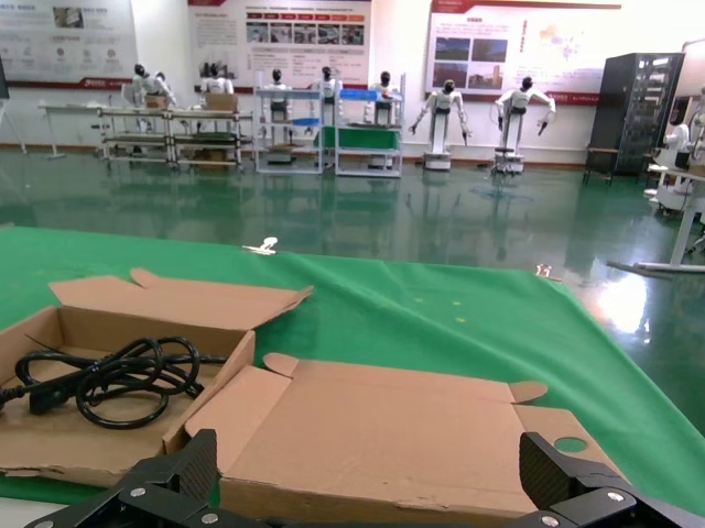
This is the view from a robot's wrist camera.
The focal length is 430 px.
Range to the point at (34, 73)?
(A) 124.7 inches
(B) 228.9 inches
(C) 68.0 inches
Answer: (B) 228.9 inches
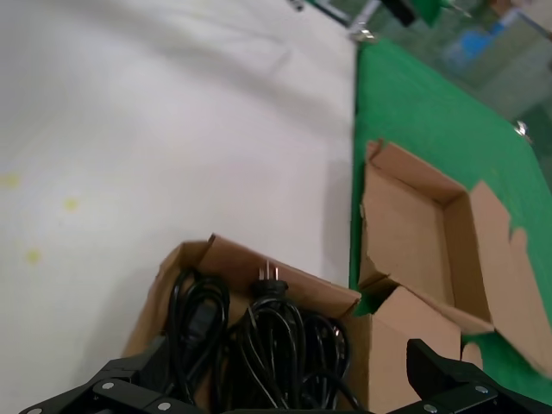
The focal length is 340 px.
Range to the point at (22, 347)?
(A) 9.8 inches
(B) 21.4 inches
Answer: (A) 9.8 inches
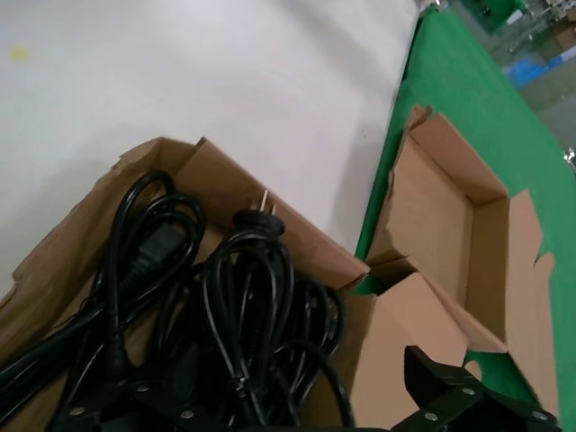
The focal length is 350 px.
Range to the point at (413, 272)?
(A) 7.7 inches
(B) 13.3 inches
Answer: (B) 13.3 inches
